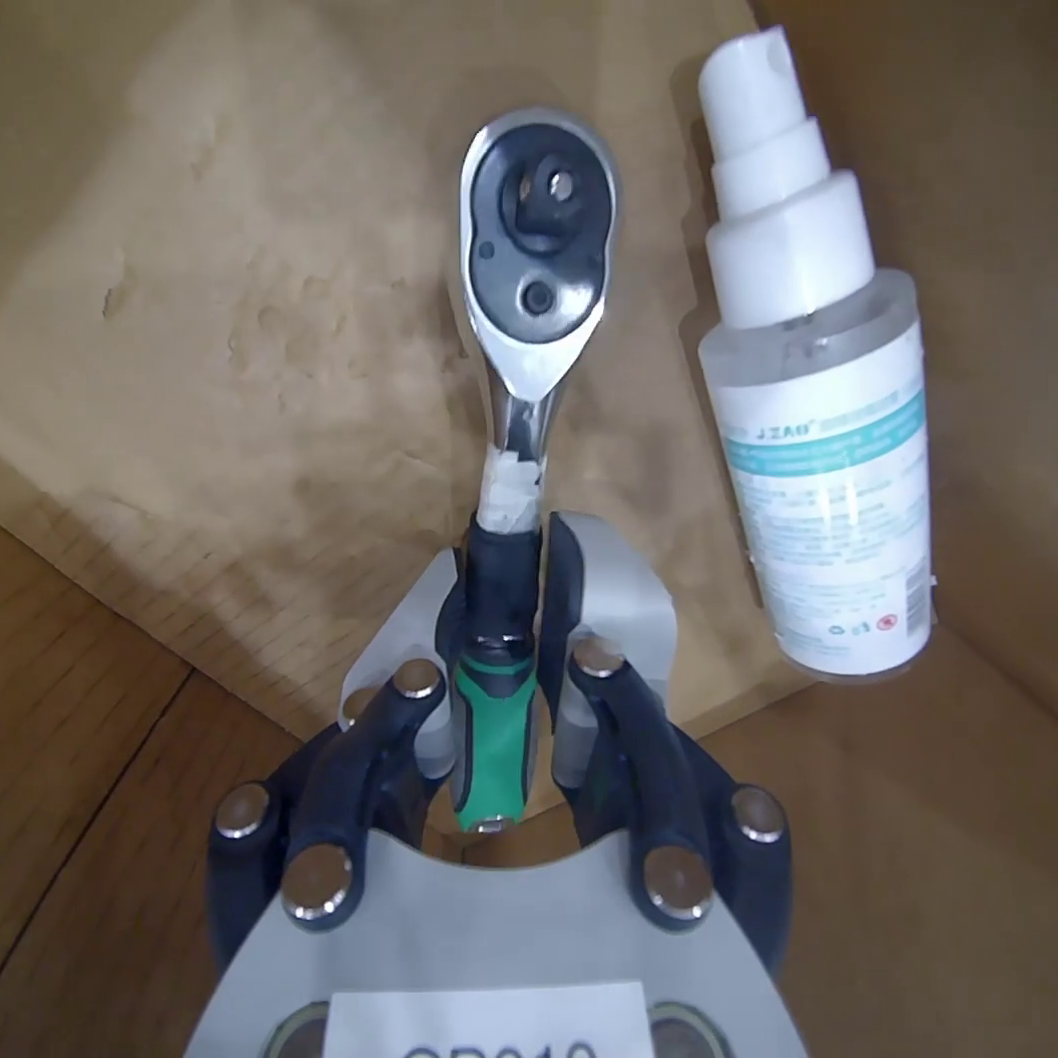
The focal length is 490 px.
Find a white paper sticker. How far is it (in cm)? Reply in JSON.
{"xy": [577, 1019], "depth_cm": 4.7}
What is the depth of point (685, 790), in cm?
6.7
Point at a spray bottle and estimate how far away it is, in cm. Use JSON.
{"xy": [813, 358], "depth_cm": 8.3}
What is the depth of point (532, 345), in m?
0.09
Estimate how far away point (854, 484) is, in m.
0.09
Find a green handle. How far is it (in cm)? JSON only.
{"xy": [492, 681], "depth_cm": 11.6}
